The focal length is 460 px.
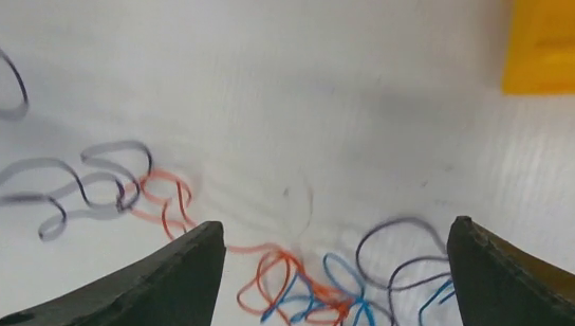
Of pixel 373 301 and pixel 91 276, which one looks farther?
pixel 91 276

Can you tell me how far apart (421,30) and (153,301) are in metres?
0.213

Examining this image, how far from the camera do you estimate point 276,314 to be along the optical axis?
0.307 meters

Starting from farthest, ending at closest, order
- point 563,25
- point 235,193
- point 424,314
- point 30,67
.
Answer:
point 30,67 > point 235,193 > point 424,314 > point 563,25

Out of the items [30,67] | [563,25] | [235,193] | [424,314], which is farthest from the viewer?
[30,67]

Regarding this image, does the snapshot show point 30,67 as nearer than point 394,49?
No

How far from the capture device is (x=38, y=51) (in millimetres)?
335

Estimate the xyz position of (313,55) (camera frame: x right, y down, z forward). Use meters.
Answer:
(0.016, -0.064, 0.273)

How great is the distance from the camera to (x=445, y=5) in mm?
245

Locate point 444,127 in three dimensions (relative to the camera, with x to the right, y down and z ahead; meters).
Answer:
(0.091, -0.020, 0.254)

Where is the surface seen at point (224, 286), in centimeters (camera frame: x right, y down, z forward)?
(-4.2, 8.4, 31.6)

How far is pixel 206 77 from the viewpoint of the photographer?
29.7cm

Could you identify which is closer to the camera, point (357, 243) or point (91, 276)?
point (357, 243)

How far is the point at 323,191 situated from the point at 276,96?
0.213 feet

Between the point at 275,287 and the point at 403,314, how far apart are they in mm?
85

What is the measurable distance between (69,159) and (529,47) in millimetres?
303

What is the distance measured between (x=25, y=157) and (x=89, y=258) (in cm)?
8.6

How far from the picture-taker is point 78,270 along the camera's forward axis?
0.353m

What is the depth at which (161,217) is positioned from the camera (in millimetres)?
324

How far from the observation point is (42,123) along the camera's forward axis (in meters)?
0.343

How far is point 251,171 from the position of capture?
0.297 m

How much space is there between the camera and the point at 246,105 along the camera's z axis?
29.1 centimetres

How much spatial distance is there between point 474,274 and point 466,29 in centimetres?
17.1
